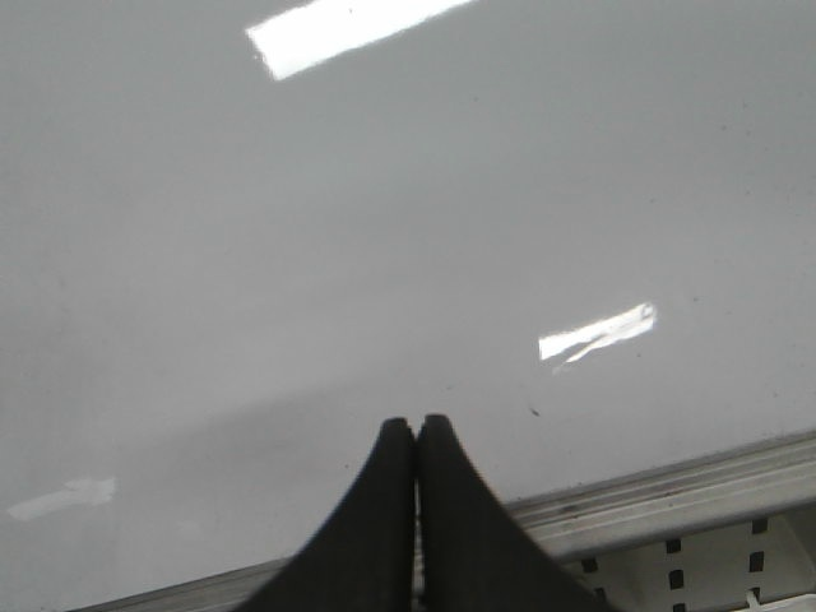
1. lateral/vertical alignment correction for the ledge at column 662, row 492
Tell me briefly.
74 millimetres to the right and 51 millimetres down should do it.
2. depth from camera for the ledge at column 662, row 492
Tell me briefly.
It's about 187 millimetres away.
